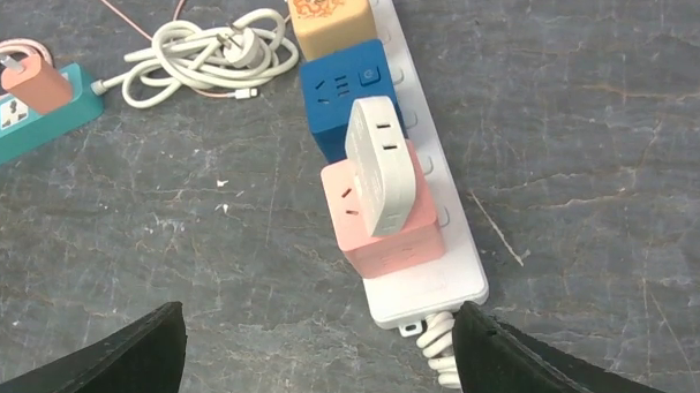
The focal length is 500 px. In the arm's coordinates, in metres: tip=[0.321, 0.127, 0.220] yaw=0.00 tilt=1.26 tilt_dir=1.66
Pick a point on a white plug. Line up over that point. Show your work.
White plug: at (377, 166)
Spot straight below the gripper: (402, 386)
Offset right in the picture ≈ 0.010 m (measured in the arm's xy plane; from this camera angle, the point appears left of the landing spot)
Offset up in the picture ≈ 0.087 m
Picture right, in the arm's axes = (cos(yaw), sin(yaw)) = (cos(0.00), sin(0.00)) = (1.000, 0.000)
Picture up, in the arm's axes = (-sin(yaw), cos(yaw)) = (0.000, 1.000)
Move = offset right × picture right + offset up × picture up = 0.010 × (1.000, 0.000) + 0.087 × (0.000, 1.000) = (0.010, 0.087) m
Target = tip + move = (0.321, 0.127) + (0.010, 0.087) = (0.331, 0.214) m
Length of the move = √(0.010² + 0.087²) = 0.088 m
Already lined up (within 0.02 m)? 0.088 ≥ 0.02, so no
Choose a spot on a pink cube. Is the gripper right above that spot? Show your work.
Pink cube: at (392, 237)
Spot straight below the gripper: (402, 386)
Offset right in the picture ≈ 0.009 m
Offset up in the picture ≈ 0.073 m
Picture right, in the arm's axes = (cos(yaw), sin(yaw)) = (cos(0.00), sin(0.00)) = (1.000, 0.000)
Picture up, in the arm's axes = (-sin(yaw), cos(yaw)) = (0.000, 1.000)
Move = offset right × picture right + offset up × picture up = 0.009 × (1.000, 0.000) + 0.073 × (0.000, 1.000) = (0.009, 0.073) m
Target = tip + move = (0.321, 0.127) + (0.009, 0.073) = (0.330, 0.200) m
Length of the move = √(0.009² + 0.073²) = 0.074 m
Lined up (within 0.02 m)? 0.074 ≥ 0.02, so no
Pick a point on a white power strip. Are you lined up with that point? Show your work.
White power strip: at (427, 294)
Spot straight below the gripper: (402, 386)
Offset right in the picture ≈ 0.023 m
Offset up in the picture ≈ 0.055 m
Picture right, in the arm's axes = (cos(yaw), sin(yaw)) = (cos(0.00), sin(0.00)) = (1.000, 0.000)
Picture up, in the arm's axes = (-sin(yaw), cos(yaw)) = (0.000, 1.000)
Move = offset right × picture right + offset up × picture up = 0.023 × (1.000, 0.000) + 0.055 × (0.000, 1.000) = (0.023, 0.055) m
Target = tip + move = (0.321, 0.127) + (0.023, 0.055) = (0.344, 0.182) m
Length of the move = √(0.023² + 0.055²) = 0.060 m
Lined up (within 0.02 m)? 0.060 ≥ 0.02, so no
